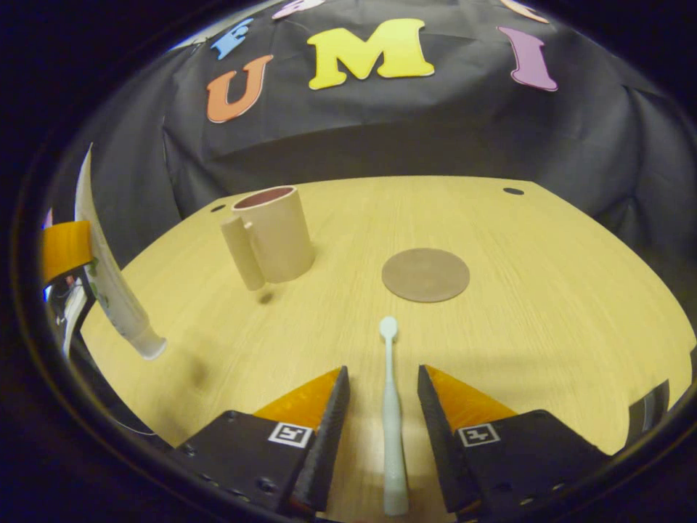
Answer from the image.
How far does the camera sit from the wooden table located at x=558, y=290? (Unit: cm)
16.2
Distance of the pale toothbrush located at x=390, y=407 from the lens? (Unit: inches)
4.7
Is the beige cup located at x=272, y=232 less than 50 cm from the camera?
yep
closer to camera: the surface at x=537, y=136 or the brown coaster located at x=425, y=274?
brown coaster located at x=425, y=274
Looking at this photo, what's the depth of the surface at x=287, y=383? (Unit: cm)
15.1
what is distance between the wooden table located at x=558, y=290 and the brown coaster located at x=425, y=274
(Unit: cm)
15.0
